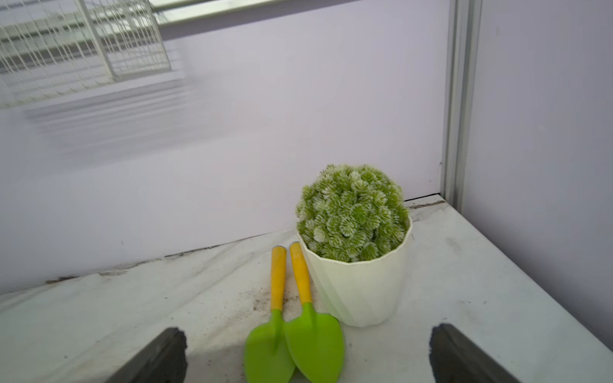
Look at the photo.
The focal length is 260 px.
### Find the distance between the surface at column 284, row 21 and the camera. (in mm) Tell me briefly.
The depth of the surface at column 284, row 21 is 387 mm.

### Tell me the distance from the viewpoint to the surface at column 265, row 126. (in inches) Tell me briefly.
The surface at column 265, row 126 appears at a camera distance of 17.6 in.

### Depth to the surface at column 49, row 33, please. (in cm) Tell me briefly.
Measured from the camera, the surface at column 49, row 33 is 34.8 cm away.

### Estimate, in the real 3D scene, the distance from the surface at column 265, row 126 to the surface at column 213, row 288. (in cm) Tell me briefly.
Straight-line distance, the surface at column 265, row 126 to the surface at column 213, row 288: 27.0 cm.

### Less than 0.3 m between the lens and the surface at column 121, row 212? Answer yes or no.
no

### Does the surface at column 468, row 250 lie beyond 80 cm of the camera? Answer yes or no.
no

